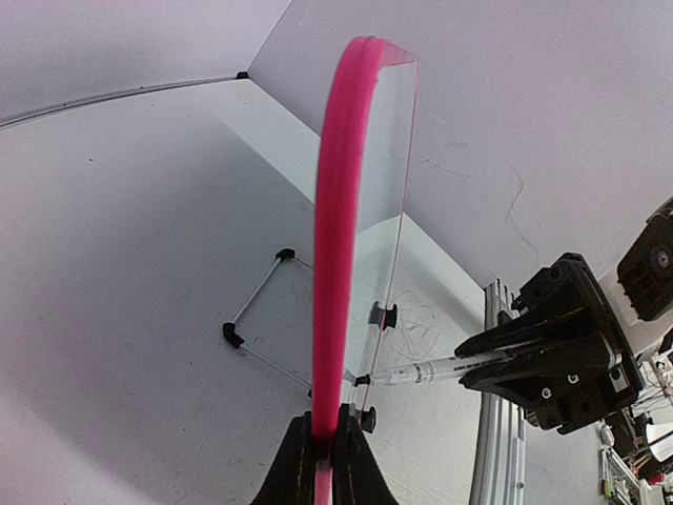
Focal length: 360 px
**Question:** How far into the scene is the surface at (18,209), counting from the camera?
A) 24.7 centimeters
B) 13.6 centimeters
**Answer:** A)

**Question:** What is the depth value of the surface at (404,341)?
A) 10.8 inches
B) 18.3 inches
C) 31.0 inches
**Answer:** B)

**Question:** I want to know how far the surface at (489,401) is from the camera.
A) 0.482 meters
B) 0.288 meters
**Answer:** A)

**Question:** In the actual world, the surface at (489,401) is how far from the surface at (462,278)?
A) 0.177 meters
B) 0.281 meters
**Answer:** B)

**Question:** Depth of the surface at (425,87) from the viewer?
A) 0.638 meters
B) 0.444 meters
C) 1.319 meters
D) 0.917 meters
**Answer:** A)

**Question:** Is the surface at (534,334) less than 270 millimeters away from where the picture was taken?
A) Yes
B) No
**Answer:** A)

